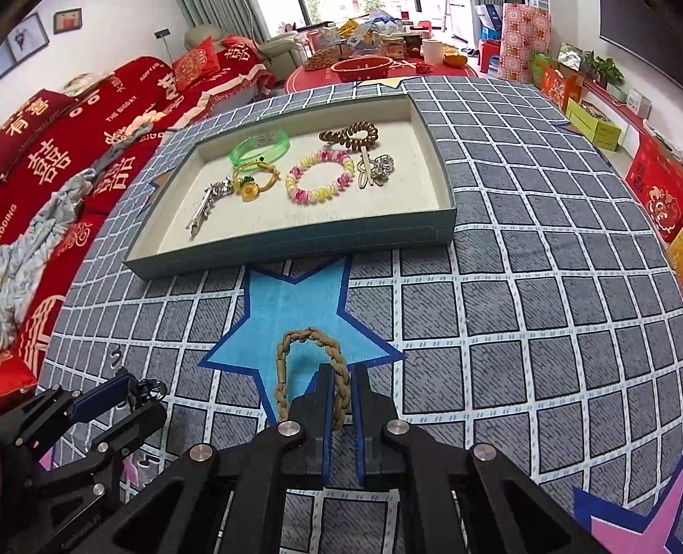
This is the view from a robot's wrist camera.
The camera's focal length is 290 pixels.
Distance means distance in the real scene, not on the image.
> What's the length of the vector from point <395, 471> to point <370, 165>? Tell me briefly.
Straight-line distance, point <395, 471> to point <370, 165>: 25 centimetres.
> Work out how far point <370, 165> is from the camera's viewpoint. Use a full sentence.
In this image, the depth of point <370, 165> is roughly 25 centimetres.
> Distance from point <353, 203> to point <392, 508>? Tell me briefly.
The estimated distance from point <353, 203> to point <392, 508> is 22 centimetres.
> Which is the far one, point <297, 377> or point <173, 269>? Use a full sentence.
Looking at point <297, 377> and point <173, 269>, the one further back is point <173, 269>.
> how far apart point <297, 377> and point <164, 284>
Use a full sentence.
A straight line from point <297, 377> to point <164, 284> would be 17 centimetres long.
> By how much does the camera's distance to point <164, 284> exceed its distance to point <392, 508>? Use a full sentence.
With point <392, 508> set to zero depth, point <164, 284> sits at 13 centimetres.
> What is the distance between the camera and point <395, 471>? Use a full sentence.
From where the picture was taken, point <395, 471> is about 6 centimetres away.
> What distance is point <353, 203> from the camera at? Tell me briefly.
Along the camera's viewing axis, point <353, 203> is 23 centimetres out.
